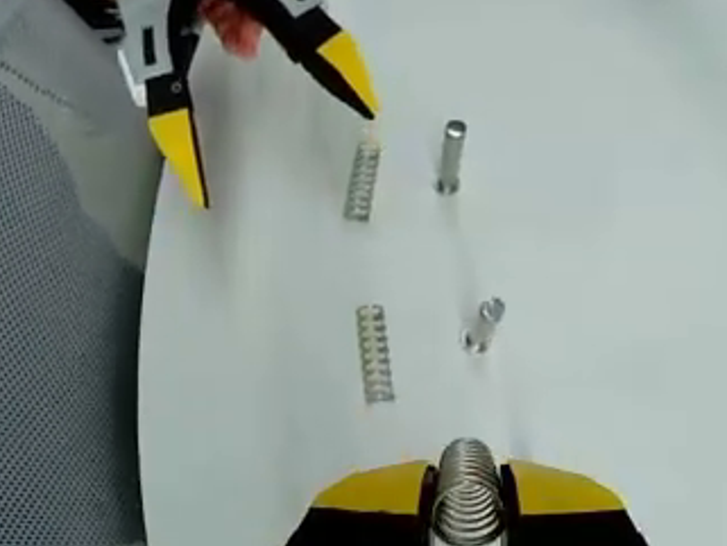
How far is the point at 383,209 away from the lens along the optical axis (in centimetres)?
29.6

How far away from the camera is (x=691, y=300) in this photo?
0.256m

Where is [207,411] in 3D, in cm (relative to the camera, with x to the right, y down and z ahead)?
(-9.0, 7.7, 25.4)

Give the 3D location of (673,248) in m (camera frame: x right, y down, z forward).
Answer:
(0.205, -0.016, 0.272)

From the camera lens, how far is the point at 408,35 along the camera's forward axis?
361 mm

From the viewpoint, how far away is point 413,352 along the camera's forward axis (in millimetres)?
259

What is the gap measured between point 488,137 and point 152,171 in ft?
0.831

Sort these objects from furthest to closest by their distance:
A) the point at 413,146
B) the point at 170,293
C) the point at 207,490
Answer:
the point at 413,146
the point at 170,293
the point at 207,490

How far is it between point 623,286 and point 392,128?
0.613ft

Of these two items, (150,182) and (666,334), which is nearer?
(666,334)

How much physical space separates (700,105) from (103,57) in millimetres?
482

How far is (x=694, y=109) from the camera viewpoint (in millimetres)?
320

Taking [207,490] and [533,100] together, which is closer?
[207,490]

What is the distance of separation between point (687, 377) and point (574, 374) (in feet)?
0.252

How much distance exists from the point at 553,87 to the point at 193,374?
0.325 metres

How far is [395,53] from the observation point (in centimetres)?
35.3

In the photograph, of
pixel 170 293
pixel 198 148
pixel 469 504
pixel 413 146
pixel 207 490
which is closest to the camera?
pixel 469 504

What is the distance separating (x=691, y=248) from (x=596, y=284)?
84 mm

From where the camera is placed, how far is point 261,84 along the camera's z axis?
1.140ft

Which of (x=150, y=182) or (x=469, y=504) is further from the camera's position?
(x=150, y=182)

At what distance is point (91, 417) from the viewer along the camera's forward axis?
25.4 cm

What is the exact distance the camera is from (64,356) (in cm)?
24.9

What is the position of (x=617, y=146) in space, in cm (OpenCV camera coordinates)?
(18.2, -9.3, 30.6)
